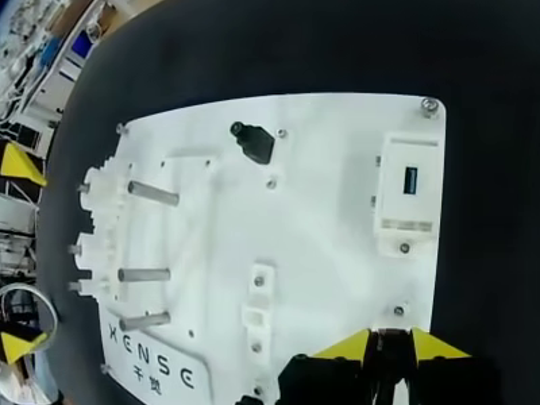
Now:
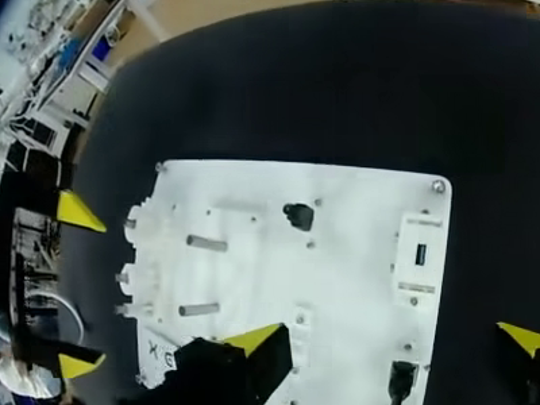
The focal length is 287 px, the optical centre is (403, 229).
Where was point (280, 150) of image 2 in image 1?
[243, 87]
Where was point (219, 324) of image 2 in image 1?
[170, 294]
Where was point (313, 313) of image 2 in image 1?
[276, 271]
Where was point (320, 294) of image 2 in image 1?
[283, 246]
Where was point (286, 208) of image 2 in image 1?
[235, 128]
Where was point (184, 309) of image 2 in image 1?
[123, 273]
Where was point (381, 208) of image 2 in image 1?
[359, 134]
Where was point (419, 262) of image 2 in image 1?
[408, 191]
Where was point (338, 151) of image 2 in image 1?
[308, 80]
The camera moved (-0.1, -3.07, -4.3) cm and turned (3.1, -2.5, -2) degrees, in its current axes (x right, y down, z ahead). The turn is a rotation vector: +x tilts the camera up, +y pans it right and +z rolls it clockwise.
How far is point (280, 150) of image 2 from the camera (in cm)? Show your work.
Match in image 1: (243, 87)
Lens distortion: too large to triangulate
Depth by eye ≈ 21.7 cm
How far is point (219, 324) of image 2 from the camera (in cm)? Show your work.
Match in image 1: (170, 294)
Lens distortion: too large to triangulate
Depth by eye ≈ 18.7 cm
